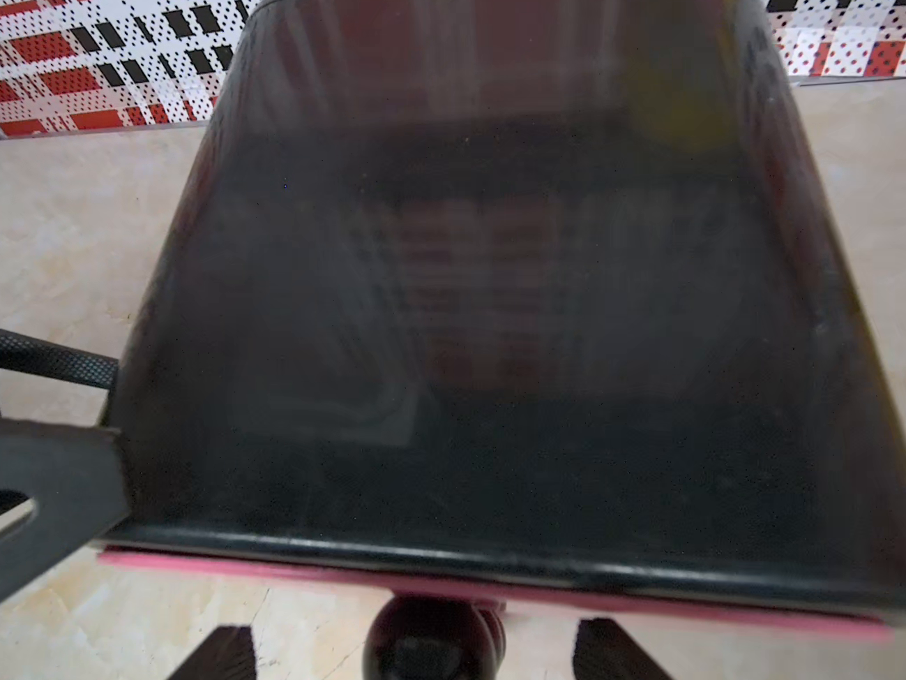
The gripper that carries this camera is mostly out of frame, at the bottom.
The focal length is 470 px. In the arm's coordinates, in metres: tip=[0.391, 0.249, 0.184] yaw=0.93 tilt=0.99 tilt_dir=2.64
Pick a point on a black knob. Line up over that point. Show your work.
Black knob: pixel (423, 676)
Spot straight below the gripper: (420, 660)
Error right in the picture ≈ 0.001 m
Error up in the picture ≈ -0.003 m
Picture right, in the arm's axes = (cos(yaw), sin(yaw)) = (cos(0.93), sin(0.93)) = (0.598, 0.802)
Picture up, in the arm's axes = (-sin(yaw), cos(yaw)) = (-0.802, 0.598)
Move = error right × picture right + error up × picture up = 0.001 × (0.598, 0.802) + (-0.003) × (-0.802, 0.598) = (0.003, -0.001) m
Goal = tip + move = (0.391, 0.249) + (0.003, -0.001) = (0.394, 0.248) m
Length of the move = √(0.003² + (-0.001)²) = 0.003 m
Lined up to begin with (within 0.02 m)? 0.003 < 0.02, so yes
